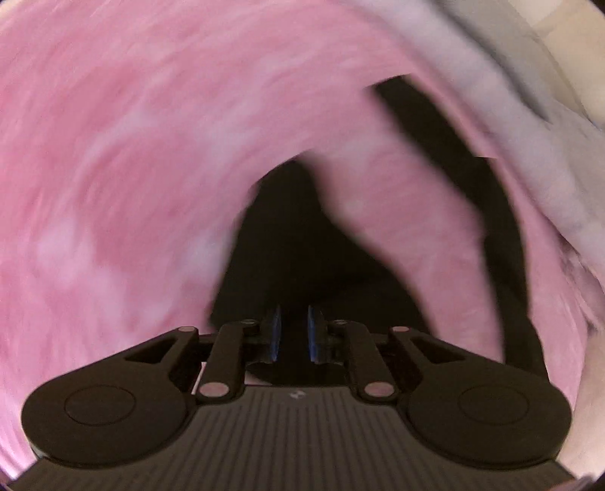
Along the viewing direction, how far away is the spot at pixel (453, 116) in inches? 14.3 inches.
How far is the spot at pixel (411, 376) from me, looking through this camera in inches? 2.8 inches.
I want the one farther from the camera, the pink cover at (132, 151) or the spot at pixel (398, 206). The spot at pixel (398, 206).
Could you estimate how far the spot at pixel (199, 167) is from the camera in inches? 8.2 inches.
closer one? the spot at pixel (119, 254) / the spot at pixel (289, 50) The spot at pixel (119, 254).
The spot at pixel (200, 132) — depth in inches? 8.4 inches.
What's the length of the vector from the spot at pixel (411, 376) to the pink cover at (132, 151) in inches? 9.1 inches.
